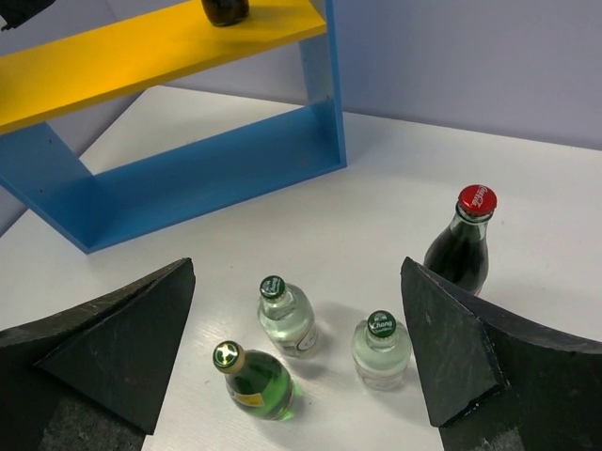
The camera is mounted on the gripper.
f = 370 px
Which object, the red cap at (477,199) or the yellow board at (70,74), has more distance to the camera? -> The yellow board
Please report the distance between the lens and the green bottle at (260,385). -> 38.2 centimeters
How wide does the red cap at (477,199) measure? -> 2.7 centimeters
